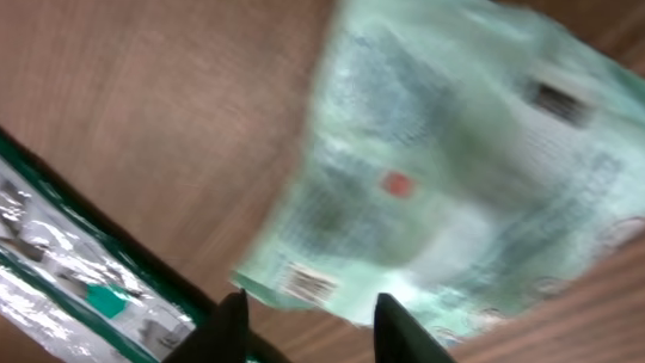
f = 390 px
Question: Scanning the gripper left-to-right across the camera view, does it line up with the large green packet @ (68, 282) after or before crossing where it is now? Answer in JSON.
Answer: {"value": "before"}

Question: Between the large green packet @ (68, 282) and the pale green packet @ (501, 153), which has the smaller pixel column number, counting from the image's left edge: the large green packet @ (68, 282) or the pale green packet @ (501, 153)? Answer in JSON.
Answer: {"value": "the large green packet"}

